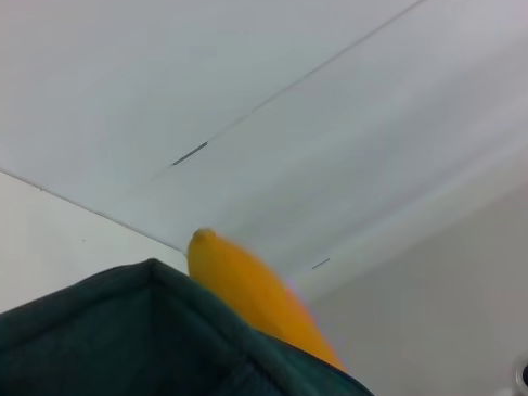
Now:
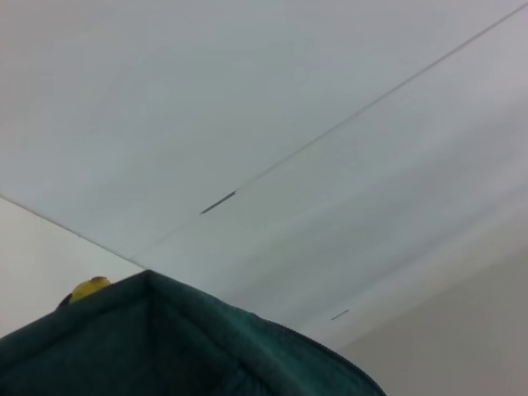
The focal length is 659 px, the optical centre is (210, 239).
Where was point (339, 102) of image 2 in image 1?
[318, 44]
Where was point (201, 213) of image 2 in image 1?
[173, 163]
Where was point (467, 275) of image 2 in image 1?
[451, 220]
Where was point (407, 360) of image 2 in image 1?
[388, 306]
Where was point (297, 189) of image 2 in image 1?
[275, 137]
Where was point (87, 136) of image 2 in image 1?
[43, 83]
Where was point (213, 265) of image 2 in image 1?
[189, 216]
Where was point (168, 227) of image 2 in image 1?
[139, 178]
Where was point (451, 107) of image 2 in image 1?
[436, 49]
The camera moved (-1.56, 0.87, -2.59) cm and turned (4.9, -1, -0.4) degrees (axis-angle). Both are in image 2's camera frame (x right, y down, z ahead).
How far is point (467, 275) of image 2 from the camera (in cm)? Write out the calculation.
In image 1: (451, 220)
Lens distortion: small
Corrected for the turn = (451, 220) rotated by (-4.9, 1, 0.4) degrees = (464, 278)
Parallax in x = 464 - 467 = -3 px, too small to triangulate
Depth ≈ 154.7 cm
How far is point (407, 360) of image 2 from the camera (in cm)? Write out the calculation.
In image 1: (388, 306)
Lens distortion: small
Corrected for the turn = (388, 306) rotated by (-4.9, 1, 0.4) degrees = (402, 365)
Parallax in x = 402 - 407 = -5 px, too small to triangulate
Depth ≈ 157.5 cm
